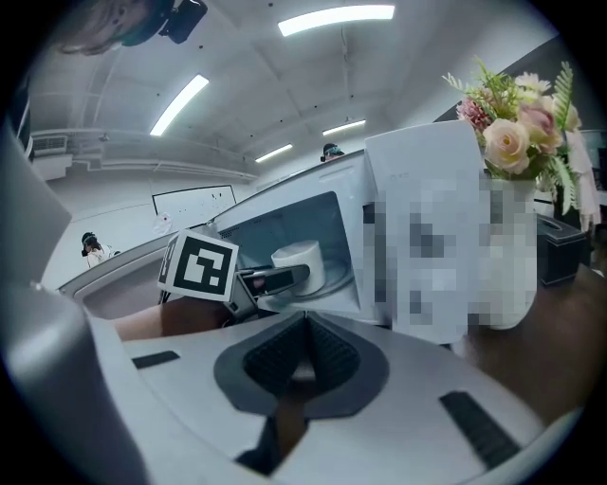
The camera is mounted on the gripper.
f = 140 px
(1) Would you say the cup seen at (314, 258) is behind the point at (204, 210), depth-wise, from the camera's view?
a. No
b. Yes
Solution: a
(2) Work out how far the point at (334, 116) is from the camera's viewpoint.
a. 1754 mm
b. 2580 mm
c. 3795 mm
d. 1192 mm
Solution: c
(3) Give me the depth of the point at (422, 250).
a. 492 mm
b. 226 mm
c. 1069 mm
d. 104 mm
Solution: d
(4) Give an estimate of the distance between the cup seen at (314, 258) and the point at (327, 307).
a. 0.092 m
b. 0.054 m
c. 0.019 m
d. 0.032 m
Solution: a
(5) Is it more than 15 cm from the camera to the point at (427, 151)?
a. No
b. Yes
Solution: a
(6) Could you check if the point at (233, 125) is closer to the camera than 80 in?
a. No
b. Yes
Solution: a
